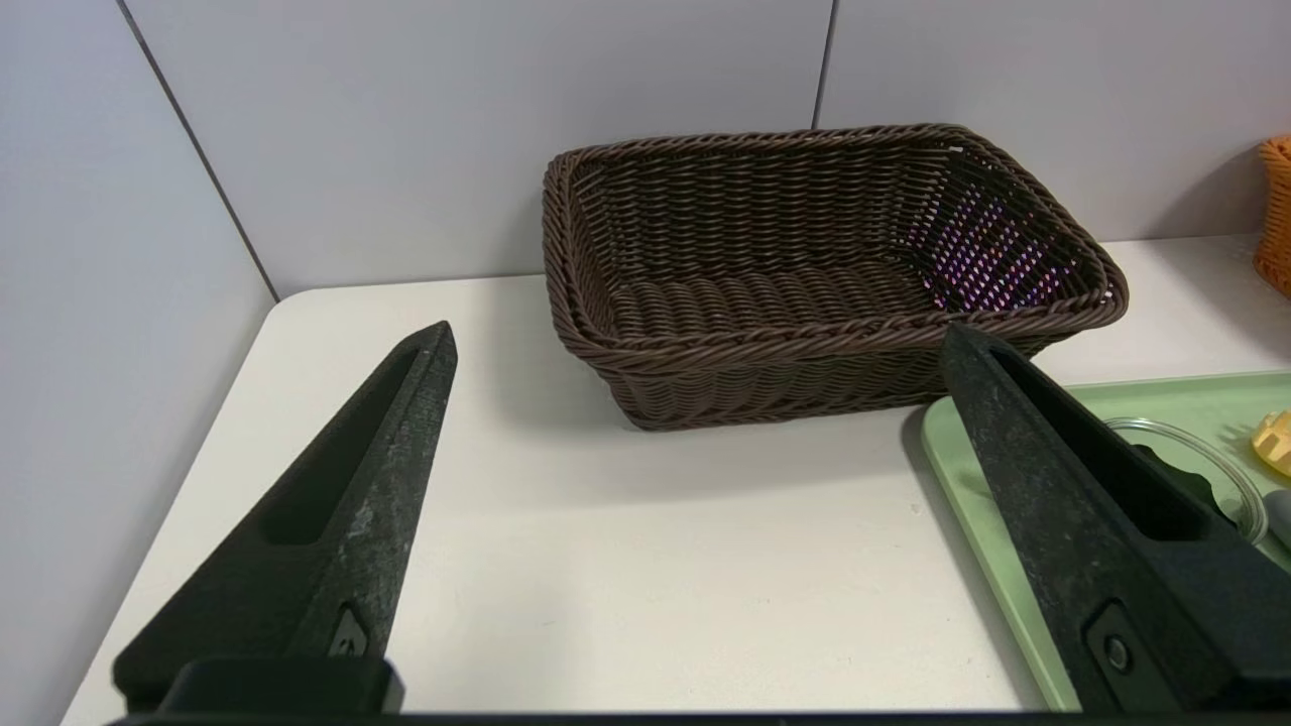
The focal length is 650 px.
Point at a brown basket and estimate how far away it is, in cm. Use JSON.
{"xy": [808, 253], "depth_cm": 48.5}
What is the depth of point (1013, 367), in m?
0.103
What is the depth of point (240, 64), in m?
0.383
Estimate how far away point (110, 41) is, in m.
0.344
